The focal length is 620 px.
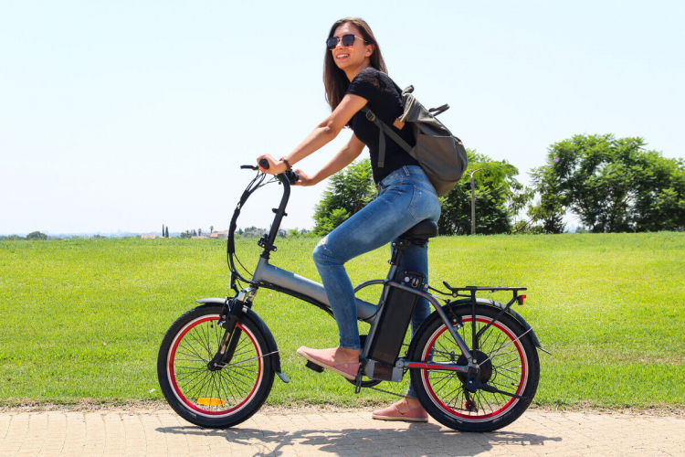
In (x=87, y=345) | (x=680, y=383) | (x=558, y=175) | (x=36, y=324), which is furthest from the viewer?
(x=558, y=175)

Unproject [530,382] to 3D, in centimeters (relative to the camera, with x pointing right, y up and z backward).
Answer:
(110, -90, -364)

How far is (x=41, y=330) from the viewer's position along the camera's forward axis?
7.75 metres

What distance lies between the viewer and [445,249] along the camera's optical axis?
18781mm

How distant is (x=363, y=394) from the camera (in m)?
4.46

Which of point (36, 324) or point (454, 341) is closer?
point (454, 341)

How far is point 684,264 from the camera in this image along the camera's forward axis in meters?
13.8

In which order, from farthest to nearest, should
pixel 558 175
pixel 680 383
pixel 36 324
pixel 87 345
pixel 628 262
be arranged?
pixel 558 175 → pixel 628 262 → pixel 36 324 → pixel 87 345 → pixel 680 383

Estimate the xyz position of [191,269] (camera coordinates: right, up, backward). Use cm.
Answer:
(-338, -91, -1391)

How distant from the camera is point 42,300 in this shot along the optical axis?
396 inches

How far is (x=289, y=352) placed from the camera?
249 inches

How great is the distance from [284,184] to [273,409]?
1518 millimetres

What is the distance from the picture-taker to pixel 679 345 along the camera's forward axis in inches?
265

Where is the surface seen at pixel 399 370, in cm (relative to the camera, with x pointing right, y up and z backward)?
(34, -83, -365)

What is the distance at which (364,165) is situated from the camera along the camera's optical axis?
37.2 meters

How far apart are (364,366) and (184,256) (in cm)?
1302

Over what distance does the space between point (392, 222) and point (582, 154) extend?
4425 centimetres

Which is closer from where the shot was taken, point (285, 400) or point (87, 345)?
point (285, 400)

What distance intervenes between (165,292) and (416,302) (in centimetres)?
803

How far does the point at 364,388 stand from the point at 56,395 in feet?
7.18

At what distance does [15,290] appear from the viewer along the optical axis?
10977 mm

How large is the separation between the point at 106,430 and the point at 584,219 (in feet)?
139

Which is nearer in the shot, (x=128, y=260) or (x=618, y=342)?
(x=618, y=342)
